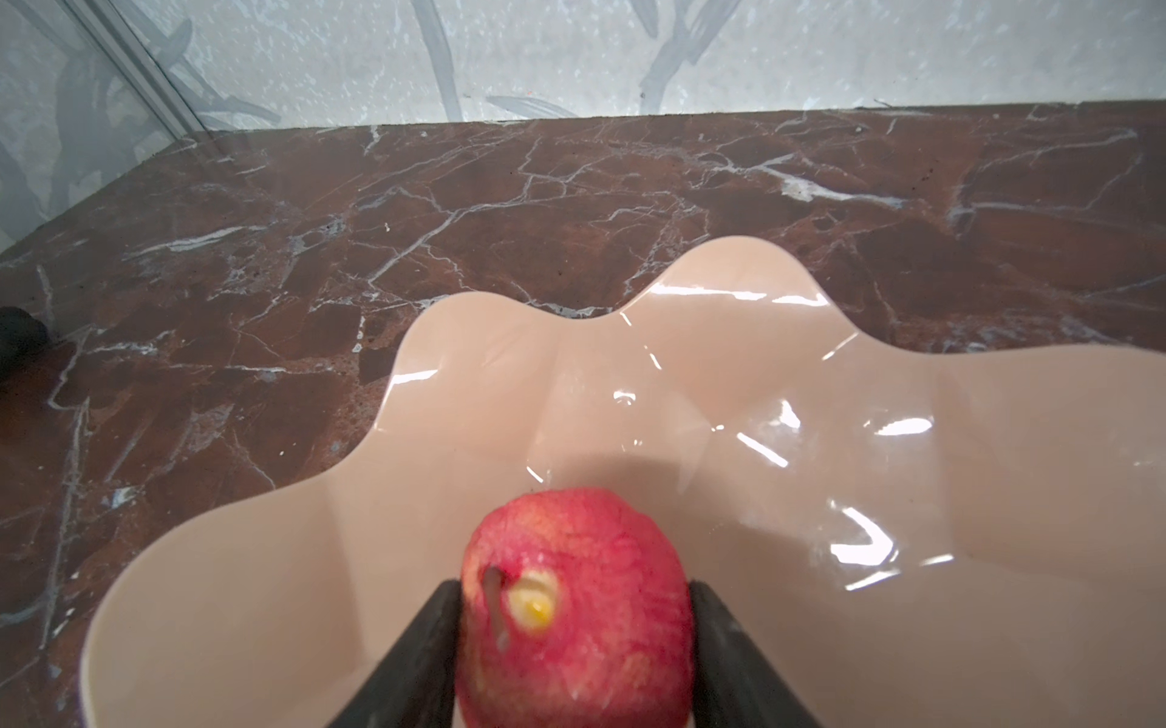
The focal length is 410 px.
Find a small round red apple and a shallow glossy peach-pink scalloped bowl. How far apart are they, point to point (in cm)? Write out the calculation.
Small round red apple: pixel (577, 608), depth ≈ 7.4 cm
Shallow glossy peach-pink scalloped bowl: pixel (917, 509), depth ≈ 11.4 cm
Offset in the image plane ≈ 9.5 cm
Depth offset = 11.4 − 7.4 = 4.0 cm
Total distance = √(offset in the image plane² + depth offset²) = √(9.5² + 4.0²) = 10.3 cm
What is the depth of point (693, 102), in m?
0.361
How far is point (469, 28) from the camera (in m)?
0.371
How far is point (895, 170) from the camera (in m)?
0.249
